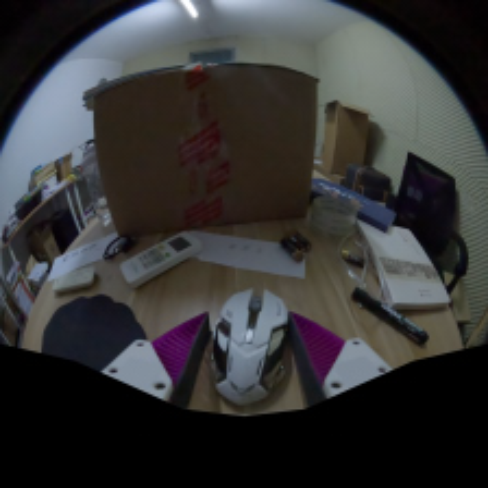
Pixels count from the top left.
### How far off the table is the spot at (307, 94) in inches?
10.3 inches

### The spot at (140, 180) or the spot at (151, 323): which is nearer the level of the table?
the spot at (151, 323)

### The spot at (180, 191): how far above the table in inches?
3.3 inches

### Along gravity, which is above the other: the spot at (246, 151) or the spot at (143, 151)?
the spot at (143, 151)

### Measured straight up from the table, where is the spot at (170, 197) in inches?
2.9 inches

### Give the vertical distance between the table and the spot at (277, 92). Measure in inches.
10.0 inches

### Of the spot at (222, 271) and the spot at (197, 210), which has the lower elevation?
the spot at (222, 271)

